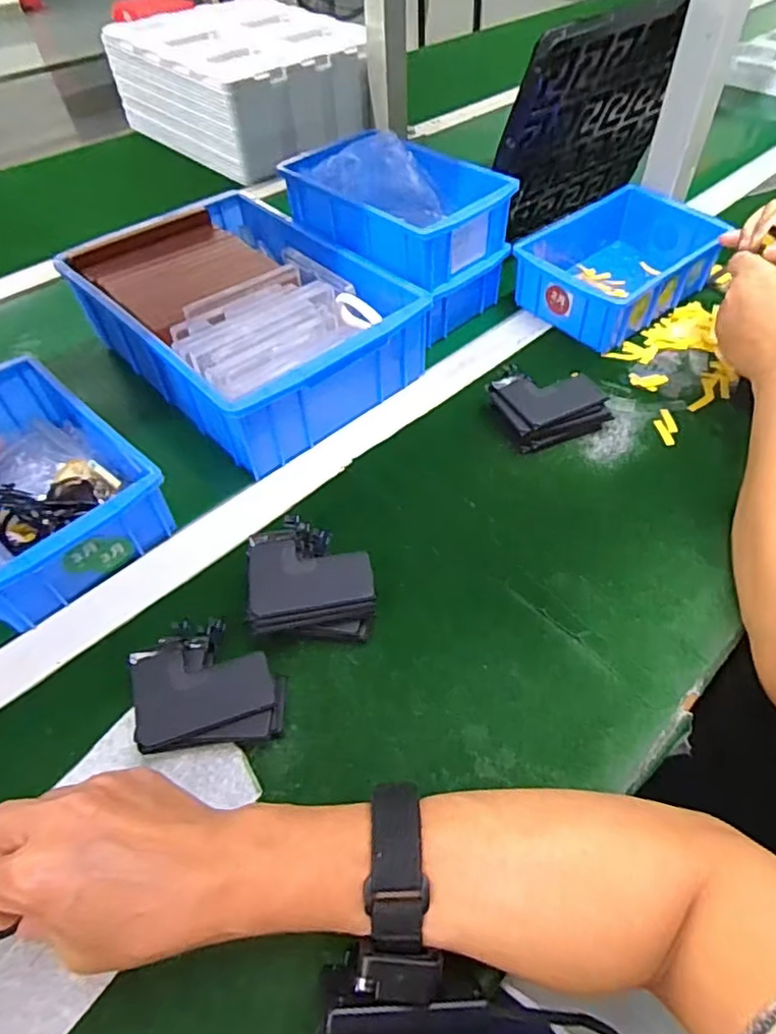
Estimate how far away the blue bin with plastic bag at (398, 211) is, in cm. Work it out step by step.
Edge pixels: (278, 167), (504, 245)
Actual size ≈ 22.6 cm
Size in the image = sqrt((504 - 278)^2 + (245 - 167)^2) = 239 px
Focal length ≈ 600 px
Distance = focal length * actual size / size in the image = 600 * 22.6 / 239 = 56.7 cm
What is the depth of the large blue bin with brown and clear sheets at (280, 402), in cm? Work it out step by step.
Edge pixels: (55, 260), (425, 365)
Actual size ≈ 34.8 cm
Size in the image = sqrt((425 - 55)^2 + (365 - 260)^2) = 385 px
Distance = focal length * actual size / size in the image = 600 * 34.8 / 385 = 54.2 cm
